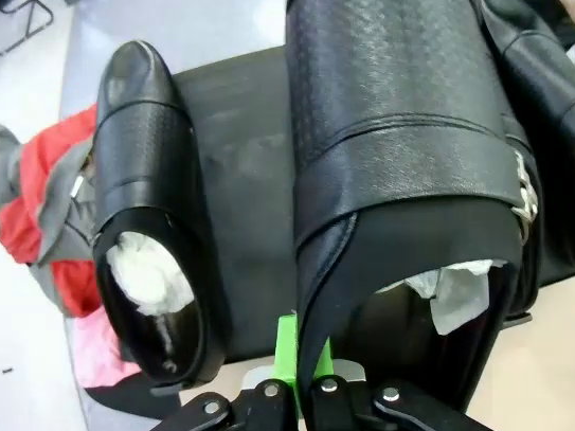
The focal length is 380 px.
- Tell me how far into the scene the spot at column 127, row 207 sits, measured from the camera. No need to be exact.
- 221 millimetres.
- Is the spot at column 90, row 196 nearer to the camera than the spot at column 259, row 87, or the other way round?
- The spot at column 259, row 87.
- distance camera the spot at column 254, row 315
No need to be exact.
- 307 millimetres.
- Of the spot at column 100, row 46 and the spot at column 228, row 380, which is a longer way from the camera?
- The spot at column 100, row 46.
